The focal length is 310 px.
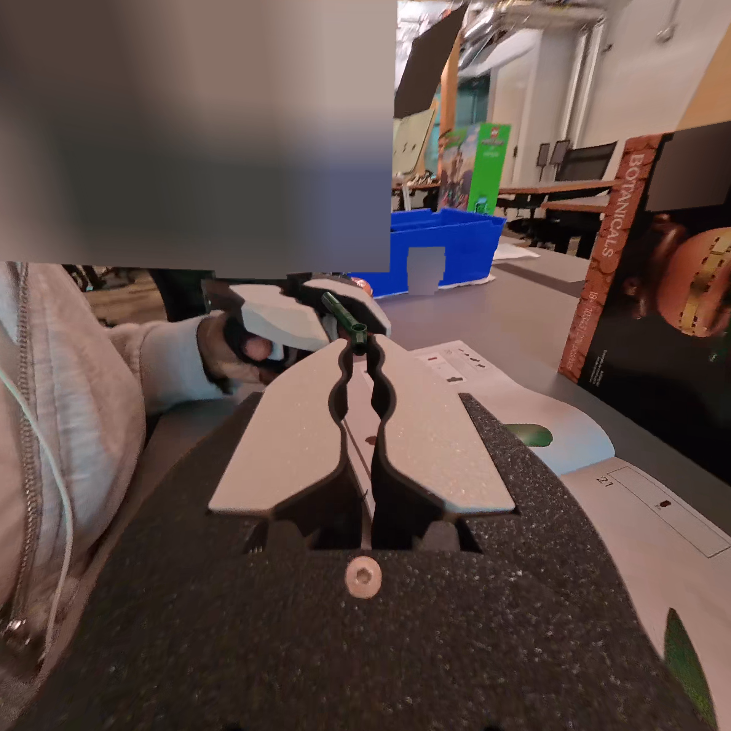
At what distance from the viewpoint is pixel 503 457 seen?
2.91 inches

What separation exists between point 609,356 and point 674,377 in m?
0.05

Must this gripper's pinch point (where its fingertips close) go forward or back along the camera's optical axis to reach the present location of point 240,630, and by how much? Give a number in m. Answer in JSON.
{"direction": "back", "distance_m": 0.100}

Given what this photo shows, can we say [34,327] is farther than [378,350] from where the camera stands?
Yes

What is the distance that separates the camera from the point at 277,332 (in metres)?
0.15

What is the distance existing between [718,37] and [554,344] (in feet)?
17.45

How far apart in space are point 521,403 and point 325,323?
0.18 metres

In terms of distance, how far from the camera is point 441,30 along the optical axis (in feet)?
3.09

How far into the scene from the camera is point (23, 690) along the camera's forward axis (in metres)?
0.13

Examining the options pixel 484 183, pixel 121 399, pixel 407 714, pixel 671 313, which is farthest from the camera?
pixel 484 183

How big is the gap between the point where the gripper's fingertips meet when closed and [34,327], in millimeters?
194

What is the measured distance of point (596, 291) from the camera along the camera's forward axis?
252 mm

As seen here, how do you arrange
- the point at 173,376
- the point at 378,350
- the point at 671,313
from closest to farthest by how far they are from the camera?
the point at 378,350
the point at 671,313
the point at 173,376

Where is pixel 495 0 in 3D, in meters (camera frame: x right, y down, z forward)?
(1.564, -4.406, 3.699)

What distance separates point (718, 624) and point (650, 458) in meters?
0.10

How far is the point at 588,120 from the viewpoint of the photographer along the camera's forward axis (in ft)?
14.37

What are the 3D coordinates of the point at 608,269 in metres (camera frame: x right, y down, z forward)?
(0.189, -0.074, 0.238)

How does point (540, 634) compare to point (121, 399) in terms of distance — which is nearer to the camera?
point (540, 634)

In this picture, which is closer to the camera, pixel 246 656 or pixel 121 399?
pixel 246 656

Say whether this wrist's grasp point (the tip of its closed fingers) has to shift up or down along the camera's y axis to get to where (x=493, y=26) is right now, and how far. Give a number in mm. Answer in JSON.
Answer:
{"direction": "up", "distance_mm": 4185}

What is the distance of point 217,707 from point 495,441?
0.226 ft

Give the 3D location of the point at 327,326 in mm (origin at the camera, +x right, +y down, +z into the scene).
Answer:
(-26, -26, 206)

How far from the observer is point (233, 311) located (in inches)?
6.59

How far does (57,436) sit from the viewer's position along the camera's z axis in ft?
0.57

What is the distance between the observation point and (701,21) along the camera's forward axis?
3.13 m

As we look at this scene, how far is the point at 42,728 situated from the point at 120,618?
0.037ft

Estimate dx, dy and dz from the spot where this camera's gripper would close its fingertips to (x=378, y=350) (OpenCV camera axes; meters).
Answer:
(0.006, 0.005, -0.028)
